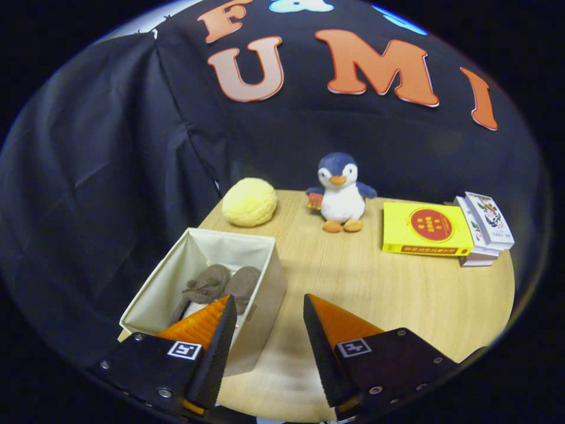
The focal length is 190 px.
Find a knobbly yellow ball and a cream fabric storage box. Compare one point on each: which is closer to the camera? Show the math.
Knobbly yellow ball: at (249, 202), depth: about 53.0 cm
Cream fabric storage box: at (264, 277), depth: about 26.5 cm
Depths: 26.5 < 53.0
Answer: cream fabric storage box
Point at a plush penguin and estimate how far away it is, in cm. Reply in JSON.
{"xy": [341, 194], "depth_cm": 46.7}
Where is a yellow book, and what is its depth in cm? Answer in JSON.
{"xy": [426, 228], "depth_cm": 37.9}
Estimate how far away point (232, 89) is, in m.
0.578
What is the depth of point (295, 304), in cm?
37.2
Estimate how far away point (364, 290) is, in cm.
36.0
